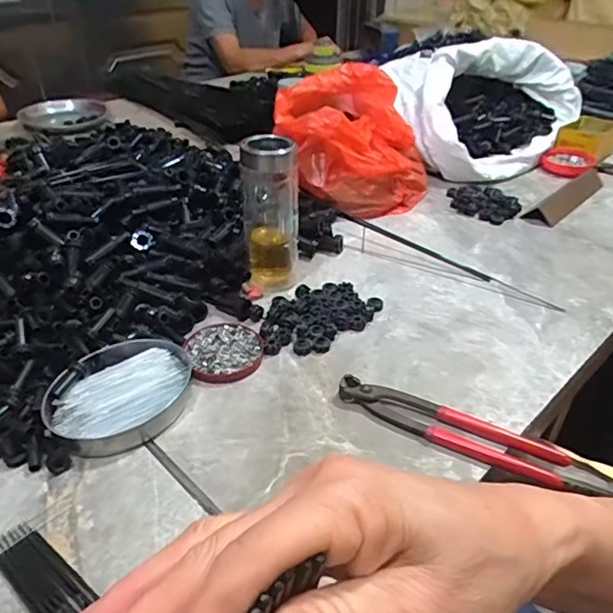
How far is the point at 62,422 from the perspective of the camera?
473 millimetres

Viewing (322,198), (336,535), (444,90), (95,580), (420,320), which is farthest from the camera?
(444,90)

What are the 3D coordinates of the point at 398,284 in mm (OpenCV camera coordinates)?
(116, -28, 680)

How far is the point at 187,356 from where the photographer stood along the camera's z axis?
0.55 m

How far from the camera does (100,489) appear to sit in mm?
433

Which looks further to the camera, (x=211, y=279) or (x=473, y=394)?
(x=211, y=279)

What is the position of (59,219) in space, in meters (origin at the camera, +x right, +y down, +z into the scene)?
(-0.296, -0.104, 0.648)

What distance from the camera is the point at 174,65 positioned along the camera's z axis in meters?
2.08

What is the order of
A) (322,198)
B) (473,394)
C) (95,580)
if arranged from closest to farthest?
(95,580)
(473,394)
(322,198)

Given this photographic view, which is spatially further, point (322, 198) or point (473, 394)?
point (322, 198)

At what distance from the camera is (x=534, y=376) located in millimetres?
542

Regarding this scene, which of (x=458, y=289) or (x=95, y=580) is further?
(x=458, y=289)

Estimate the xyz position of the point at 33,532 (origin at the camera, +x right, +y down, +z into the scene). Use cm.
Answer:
(-20.2, 16.7, 40.1)

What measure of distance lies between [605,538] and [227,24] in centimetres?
164.5

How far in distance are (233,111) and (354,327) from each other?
73.6cm

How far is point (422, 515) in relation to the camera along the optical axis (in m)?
0.17

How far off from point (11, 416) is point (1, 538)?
10.7 centimetres

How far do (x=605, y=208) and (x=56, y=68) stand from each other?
1786 millimetres

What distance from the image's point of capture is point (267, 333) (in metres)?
0.58

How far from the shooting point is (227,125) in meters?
1.08

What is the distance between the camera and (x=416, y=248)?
28.14 inches

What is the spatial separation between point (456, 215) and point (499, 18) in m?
1.72

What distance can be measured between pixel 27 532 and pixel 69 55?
1.86m
